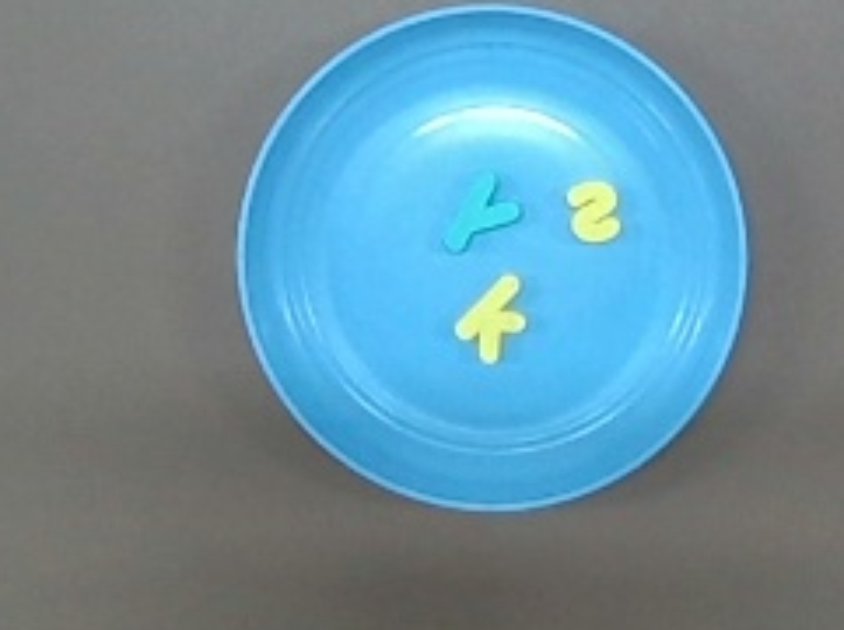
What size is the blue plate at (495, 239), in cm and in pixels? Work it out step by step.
Physical size ≈ 19.5 cm
Edges: (239, 259), (744, 259)
Size in pixels = 744 − 239 = 505 px
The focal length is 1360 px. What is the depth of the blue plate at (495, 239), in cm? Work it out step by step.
Depth = focal length × physical size / size in pixels = 1360 × 19.5 / 505 = 52.5 cm
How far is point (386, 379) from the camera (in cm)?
54.5
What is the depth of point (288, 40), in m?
0.54
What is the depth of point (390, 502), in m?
0.56
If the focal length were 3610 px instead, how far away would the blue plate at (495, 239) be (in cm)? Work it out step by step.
Depth = focal length × physical size / size in pixels = 3610 × 19.5 / 505 = 139.4 cm
